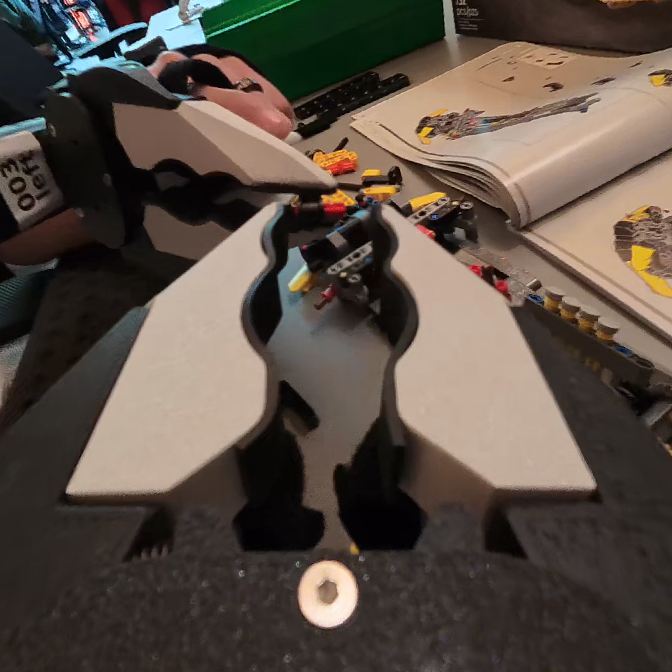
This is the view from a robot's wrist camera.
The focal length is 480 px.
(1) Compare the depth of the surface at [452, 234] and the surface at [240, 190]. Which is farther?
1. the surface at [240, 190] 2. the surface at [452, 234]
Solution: 2
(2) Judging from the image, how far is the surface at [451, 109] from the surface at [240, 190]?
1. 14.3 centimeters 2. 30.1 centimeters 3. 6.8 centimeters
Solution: 2
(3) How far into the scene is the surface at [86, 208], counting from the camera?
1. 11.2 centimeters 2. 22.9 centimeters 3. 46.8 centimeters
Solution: 2
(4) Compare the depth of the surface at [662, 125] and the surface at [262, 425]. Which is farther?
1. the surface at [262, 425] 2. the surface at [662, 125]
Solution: 2
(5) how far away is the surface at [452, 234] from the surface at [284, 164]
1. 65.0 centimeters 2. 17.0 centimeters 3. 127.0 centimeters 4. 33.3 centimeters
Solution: 2
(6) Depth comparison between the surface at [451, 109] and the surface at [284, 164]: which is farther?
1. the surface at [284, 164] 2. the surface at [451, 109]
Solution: 2
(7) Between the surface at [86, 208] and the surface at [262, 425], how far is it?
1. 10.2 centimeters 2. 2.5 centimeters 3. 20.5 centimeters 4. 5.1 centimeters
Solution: 3
